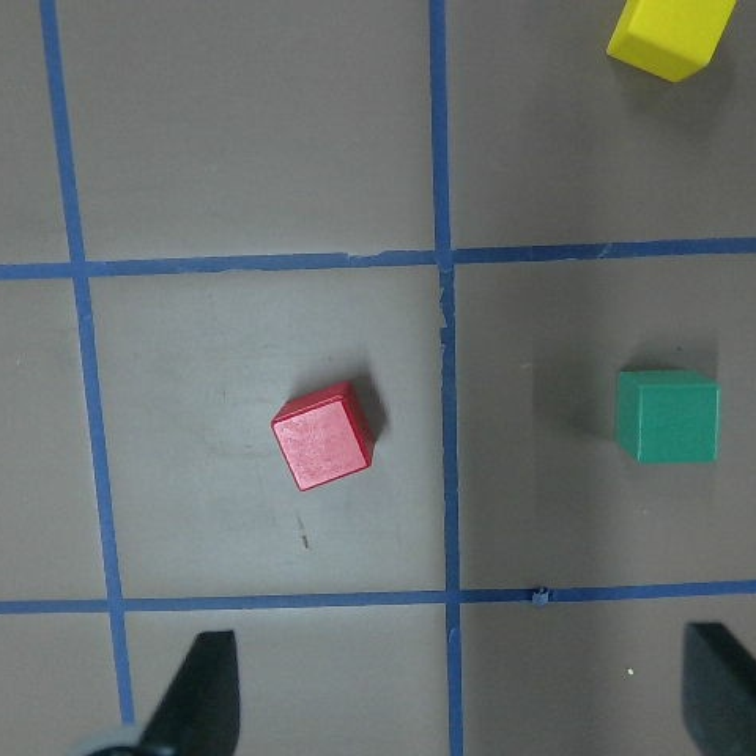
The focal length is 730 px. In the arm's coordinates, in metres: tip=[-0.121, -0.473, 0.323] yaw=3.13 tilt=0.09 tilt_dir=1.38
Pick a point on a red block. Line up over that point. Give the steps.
Red block: pixel (322, 432)
Spot straight below the gripper: (424, 369)
Offset right in the image ≈ -0.064 m
Offset up in the image ≈ -0.029 m
Image right, in the arm's axes = (cos(yaw), sin(yaw)) = (cos(3.13), sin(3.13)) = (-1.000, 0.012)
Image up, in the arm's axes = (-sin(yaw), cos(yaw)) = (-0.012, -1.000)
Move = offset right * image right + offset up * image up = -0.064 * (-1.000, 0.012) + (-0.029) * (-0.012, -1.000) = (0.064, 0.028) m
New position = tip + move = (-0.121, -0.473) + (0.064, 0.028) = (-0.057, -0.445) m
Length of the move = sqrt(0.064^2 + 0.028^2) = 0.070 m
Lined up before moving (within 0.02 m)? 0.070 >= 0.02, so no
